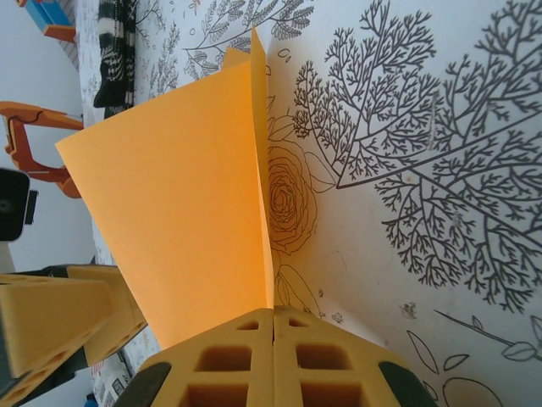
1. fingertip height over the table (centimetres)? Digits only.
2.1
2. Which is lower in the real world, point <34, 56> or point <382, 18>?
point <382, 18>
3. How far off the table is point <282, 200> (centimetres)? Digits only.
0.0
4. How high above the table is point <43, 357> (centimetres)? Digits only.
7.5
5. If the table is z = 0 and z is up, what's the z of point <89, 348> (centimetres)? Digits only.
5.4
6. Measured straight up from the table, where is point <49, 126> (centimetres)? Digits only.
3.8
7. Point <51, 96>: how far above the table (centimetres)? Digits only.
3.1
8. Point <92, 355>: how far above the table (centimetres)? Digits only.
5.4
